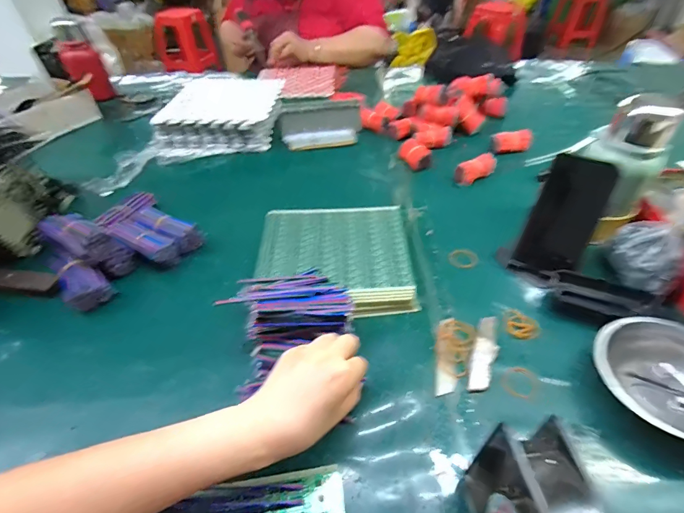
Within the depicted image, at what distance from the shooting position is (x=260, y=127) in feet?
2.440

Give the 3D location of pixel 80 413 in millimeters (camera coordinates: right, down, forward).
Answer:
(-269, 162, 379)

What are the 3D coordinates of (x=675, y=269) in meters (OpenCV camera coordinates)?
(0.384, 0.015, 0.425)

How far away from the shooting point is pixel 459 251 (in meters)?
0.522

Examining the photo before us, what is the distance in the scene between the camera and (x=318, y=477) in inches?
12.71

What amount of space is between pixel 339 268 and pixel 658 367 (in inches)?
14.08

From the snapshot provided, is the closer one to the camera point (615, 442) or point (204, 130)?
point (615, 442)

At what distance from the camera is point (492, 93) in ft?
2.768

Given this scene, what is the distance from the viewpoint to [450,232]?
0.555 m

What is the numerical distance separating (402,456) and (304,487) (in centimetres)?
9.1

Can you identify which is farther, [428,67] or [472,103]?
[428,67]

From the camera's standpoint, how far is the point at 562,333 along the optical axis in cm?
42.3

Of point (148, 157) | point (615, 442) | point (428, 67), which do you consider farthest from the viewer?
point (428, 67)

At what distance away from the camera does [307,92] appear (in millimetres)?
966

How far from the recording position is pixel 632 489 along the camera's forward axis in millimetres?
313

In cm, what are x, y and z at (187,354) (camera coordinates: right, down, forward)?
(-17.4, 11.0, 41.4)

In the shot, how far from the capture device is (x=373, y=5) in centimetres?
108.8

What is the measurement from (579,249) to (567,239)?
0.018 meters

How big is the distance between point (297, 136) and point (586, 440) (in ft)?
2.162

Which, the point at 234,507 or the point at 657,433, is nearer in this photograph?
the point at 234,507

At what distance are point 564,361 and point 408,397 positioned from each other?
7.03 inches

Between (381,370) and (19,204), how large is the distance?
1.812 feet

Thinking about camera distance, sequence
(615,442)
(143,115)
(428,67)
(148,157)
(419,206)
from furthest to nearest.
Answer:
1. (428,67)
2. (143,115)
3. (148,157)
4. (419,206)
5. (615,442)
